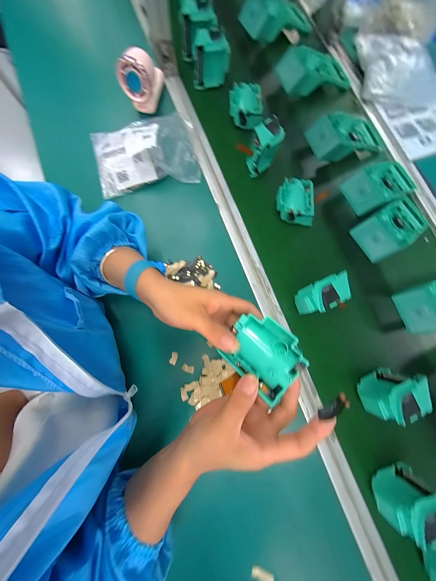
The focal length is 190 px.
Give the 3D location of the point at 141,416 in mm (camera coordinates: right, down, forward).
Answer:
(-124, 205, 308)

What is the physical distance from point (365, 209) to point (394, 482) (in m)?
0.472

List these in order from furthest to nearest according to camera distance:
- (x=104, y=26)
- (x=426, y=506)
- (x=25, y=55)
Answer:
1. (x=25, y=55)
2. (x=104, y=26)
3. (x=426, y=506)

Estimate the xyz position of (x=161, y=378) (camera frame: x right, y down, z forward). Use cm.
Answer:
(-9.6, 15.2, 32.4)

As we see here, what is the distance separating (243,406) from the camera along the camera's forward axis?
0.562 feet

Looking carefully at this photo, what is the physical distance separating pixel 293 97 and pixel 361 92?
200 mm

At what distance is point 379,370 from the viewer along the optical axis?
0.347 meters

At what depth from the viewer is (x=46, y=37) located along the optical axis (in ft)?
2.177

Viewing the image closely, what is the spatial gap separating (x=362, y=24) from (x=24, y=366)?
100.0 cm

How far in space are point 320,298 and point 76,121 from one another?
139.4 centimetres

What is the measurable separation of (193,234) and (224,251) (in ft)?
0.278

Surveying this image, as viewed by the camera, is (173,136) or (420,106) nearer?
(173,136)

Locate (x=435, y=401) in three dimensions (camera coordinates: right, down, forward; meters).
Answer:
(0.494, 0.253, 0.429)

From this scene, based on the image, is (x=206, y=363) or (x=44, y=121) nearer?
(x=206, y=363)

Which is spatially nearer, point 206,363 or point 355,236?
point 206,363

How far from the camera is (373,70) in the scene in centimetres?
46.0

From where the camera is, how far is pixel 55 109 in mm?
927

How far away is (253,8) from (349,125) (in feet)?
1.225

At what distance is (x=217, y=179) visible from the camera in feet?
1.297

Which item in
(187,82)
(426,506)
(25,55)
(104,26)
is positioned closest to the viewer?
(426,506)

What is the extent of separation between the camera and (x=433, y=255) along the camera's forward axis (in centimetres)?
35.9

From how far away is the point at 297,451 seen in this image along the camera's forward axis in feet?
0.557

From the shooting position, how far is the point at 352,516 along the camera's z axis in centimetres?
29.6
